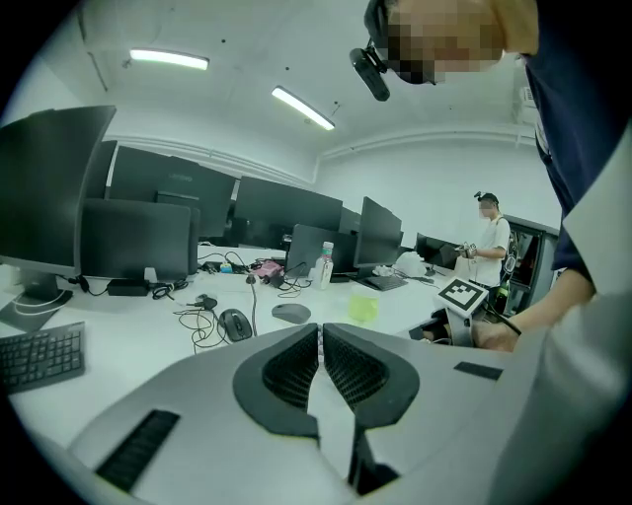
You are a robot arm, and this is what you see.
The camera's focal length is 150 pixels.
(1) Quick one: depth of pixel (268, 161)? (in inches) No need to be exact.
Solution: 106 inches.
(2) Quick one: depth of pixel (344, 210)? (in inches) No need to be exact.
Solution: 40 inches.
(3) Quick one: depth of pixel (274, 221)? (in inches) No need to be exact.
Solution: 30 inches.
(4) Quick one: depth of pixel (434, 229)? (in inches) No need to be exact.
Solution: 75 inches.
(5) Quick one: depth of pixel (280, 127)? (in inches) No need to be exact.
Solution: 103 inches.
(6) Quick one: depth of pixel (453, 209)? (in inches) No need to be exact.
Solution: 67 inches.
